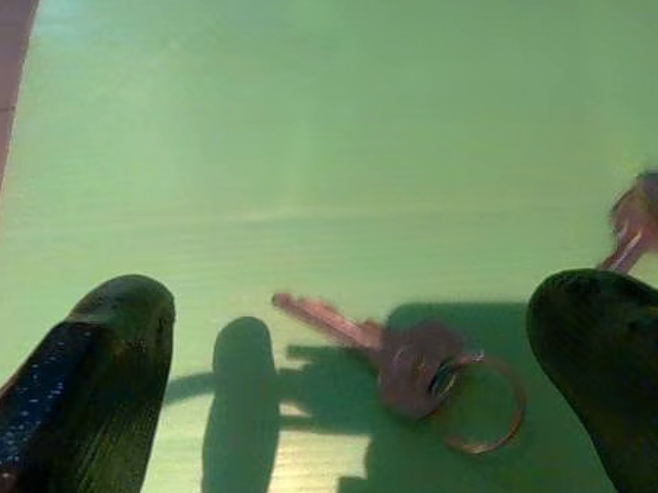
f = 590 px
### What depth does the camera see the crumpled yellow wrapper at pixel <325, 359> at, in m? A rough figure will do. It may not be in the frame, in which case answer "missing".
missing

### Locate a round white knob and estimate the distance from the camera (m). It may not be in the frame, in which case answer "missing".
missing

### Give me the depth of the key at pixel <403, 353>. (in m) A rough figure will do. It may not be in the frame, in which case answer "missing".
0.14

